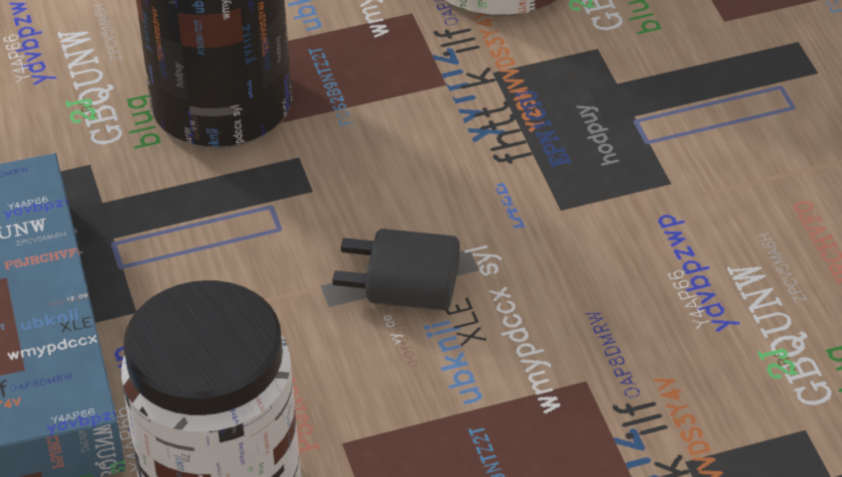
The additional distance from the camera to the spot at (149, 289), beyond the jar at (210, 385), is 186 millimeters.
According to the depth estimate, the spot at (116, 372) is 1167 millimeters from the camera.
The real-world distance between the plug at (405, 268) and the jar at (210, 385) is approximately 186 millimeters.
